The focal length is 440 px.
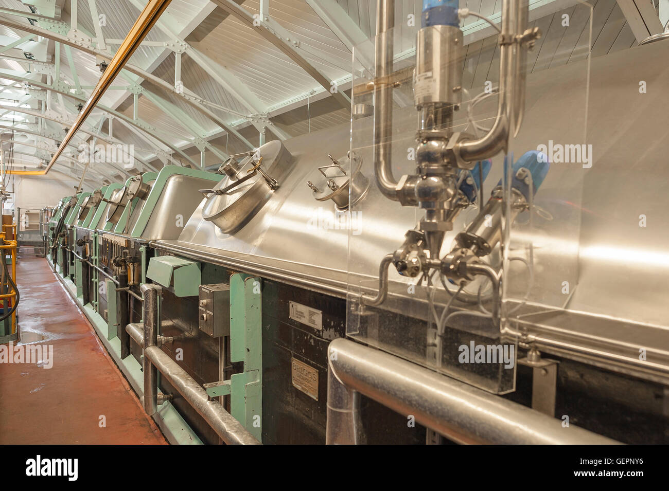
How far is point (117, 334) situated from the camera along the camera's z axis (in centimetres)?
367

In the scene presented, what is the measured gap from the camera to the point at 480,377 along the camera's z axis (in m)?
0.72

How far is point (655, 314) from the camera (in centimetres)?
78

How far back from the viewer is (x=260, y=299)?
1.58m

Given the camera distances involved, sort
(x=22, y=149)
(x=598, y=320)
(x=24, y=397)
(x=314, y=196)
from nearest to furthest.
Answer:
(x=598, y=320) → (x=314, y=196) → (x=24, y=397) → (x=22, y=149)

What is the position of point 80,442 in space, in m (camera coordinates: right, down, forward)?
(-1.33, 1.03, 2.29)

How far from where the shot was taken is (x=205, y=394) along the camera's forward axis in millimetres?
1695

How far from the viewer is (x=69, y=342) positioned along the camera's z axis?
13.5ft

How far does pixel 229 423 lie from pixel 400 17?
4.27 feet

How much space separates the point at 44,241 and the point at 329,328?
13379 mm

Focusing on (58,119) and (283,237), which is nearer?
(283,237)

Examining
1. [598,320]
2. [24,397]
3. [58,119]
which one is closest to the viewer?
[598,320]

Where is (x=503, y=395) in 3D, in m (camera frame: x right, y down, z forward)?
(0.29, 0.26, 0.76)

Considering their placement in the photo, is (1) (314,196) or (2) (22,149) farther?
(2) (22,149)

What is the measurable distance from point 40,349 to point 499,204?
4358 mm

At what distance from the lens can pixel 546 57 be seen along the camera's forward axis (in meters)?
0.74

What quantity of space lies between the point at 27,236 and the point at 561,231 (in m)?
17.9

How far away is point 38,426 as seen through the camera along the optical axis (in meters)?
2.46

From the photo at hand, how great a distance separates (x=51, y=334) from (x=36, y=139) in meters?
13.3

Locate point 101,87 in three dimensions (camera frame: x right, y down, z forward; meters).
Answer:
(-2.13, -1.45, 4.03)

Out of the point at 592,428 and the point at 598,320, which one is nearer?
the point at 592,428

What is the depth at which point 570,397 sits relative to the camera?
2.28 feet

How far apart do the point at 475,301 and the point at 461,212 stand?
17 cm
